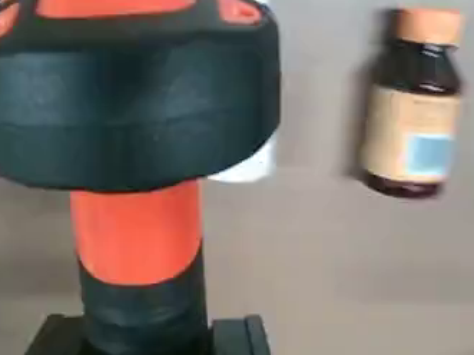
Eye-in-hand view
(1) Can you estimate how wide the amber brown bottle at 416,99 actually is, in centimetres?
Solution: Approx. 4.5 centimetres
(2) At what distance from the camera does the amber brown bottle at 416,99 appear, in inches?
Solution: Approx. 11.1 inches
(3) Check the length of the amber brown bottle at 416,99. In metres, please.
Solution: Approx. 0.098 metres
